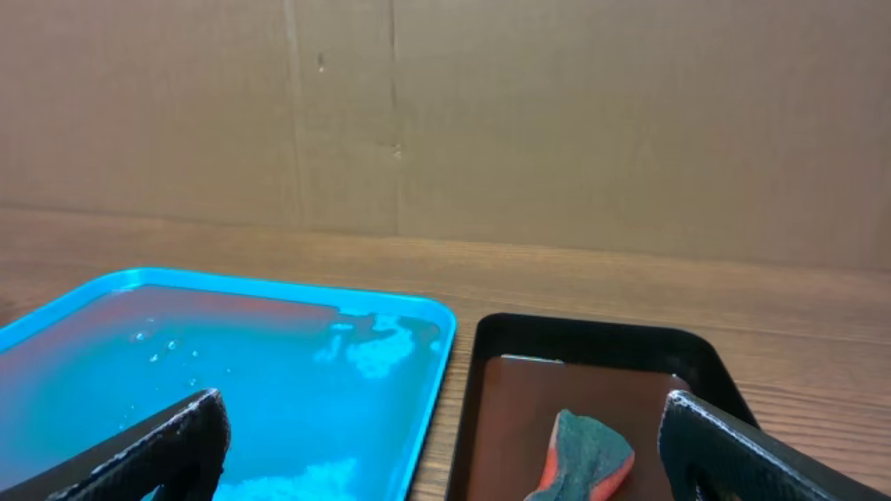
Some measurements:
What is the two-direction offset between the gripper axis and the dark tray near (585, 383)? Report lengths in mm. Shift 117 mm to the right and 185 mm down.
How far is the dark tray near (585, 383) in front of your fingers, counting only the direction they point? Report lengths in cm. I'd say 22.2 cm.
